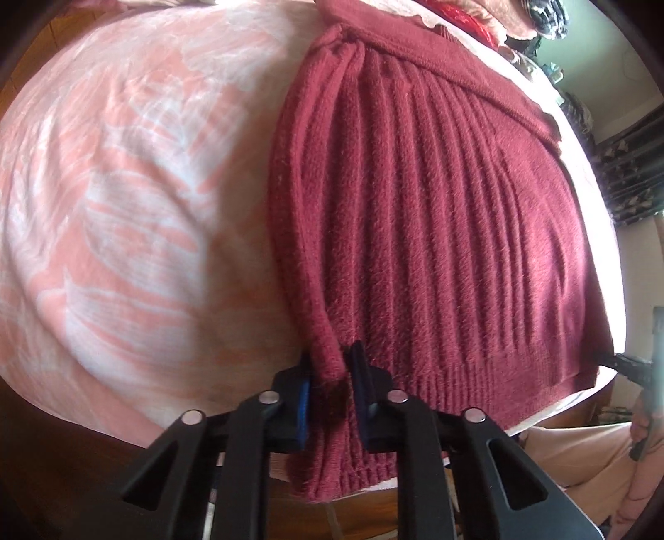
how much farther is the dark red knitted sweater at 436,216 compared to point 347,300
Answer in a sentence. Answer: The dark red knitted sweater at 436,216 sits deeper in the scene than point 347,300, by 0.026 metres.
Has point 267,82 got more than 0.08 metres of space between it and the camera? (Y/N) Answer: Y
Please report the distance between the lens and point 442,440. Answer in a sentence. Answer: Point 442,440 sits 0.063 metres from the camera.
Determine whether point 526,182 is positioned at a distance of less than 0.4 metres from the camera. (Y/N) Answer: Y
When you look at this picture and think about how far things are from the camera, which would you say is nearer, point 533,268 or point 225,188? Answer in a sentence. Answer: Weighing point 533,268 against point 225,188 for camera distance, the nearer is point 225,188.
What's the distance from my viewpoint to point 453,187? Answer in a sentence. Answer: By my estimate, point 453,187 is 0.164 metres from the camera.
